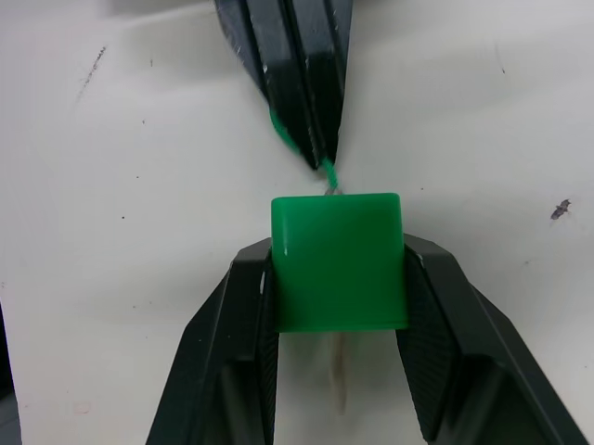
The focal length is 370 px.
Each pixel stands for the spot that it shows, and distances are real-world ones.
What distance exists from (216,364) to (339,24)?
0.269 feet

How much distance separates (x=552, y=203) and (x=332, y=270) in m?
0.075

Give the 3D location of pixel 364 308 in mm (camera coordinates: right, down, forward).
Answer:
(14, 19, 77)

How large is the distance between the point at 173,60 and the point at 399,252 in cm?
9.4

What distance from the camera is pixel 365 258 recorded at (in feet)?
0.256

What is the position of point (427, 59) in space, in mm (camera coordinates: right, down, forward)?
(41, -50, 113)

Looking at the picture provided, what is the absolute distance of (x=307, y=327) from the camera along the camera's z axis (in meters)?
0.078

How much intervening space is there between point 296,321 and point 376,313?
17 mm

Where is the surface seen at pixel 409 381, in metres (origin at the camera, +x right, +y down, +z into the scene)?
(0.025, 0.035, 0.079)

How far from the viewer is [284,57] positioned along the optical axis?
8.9cm

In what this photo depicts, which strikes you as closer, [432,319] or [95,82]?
[432,319]

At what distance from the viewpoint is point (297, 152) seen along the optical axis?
4.21 inches

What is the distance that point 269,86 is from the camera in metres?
0.092

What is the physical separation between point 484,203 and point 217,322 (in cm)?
8.4

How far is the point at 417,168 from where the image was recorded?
106 millimetres

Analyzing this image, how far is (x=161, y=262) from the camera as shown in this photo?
10.6cm

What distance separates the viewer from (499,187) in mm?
107

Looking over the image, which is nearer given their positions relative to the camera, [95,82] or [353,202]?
[353,202]

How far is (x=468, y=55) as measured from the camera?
114 mm

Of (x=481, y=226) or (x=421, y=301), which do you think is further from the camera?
(x=481, y=226)
